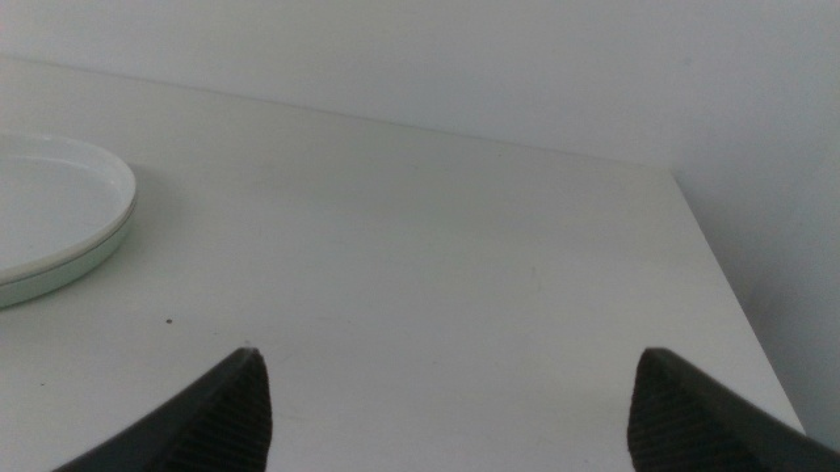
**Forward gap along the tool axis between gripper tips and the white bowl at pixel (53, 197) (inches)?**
roughly 12 in

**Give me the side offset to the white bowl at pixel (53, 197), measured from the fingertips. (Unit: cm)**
left: 26 cm

